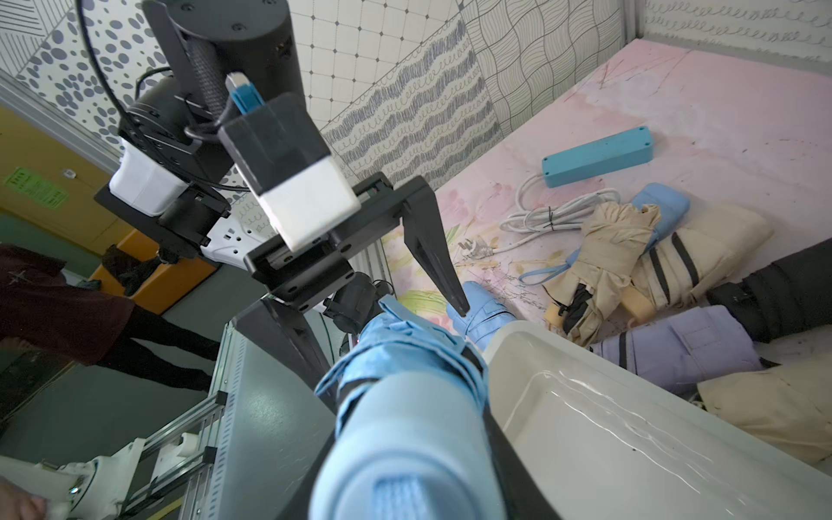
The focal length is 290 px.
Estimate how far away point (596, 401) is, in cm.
31.4
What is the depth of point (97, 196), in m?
0.361
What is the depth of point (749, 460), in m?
0.177
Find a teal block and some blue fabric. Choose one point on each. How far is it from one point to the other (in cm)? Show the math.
Teal block: at (622, 150), depth: about 47.1 cm
Blue fabric: at (657, 193), depth: about 39.5 cm
Difference in the image plane: about 8.1 cm
Depth difference = 47.1 - 39.5 = 7.6 cm
Total distance = sqrt(difference in the image plane^2 + depth difference^2) = sqrt(8.1^2 + 7.6^2) = 11.1 cm
